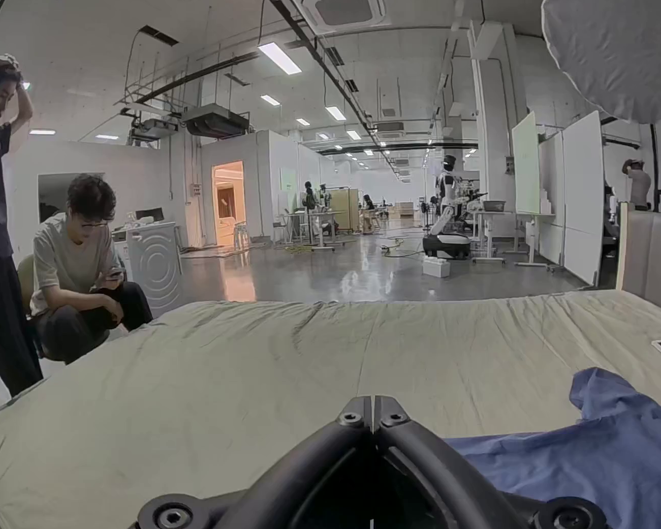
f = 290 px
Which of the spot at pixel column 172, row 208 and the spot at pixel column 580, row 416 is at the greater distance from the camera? The spot at pixel column 172, row 208.
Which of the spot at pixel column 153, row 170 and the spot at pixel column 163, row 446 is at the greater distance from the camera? The spot at pixel column 153, row 170.
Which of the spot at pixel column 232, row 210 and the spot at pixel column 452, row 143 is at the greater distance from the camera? The spot at pixel column 232, row 210.
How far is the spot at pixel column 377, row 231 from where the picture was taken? Approximately 6.70m.
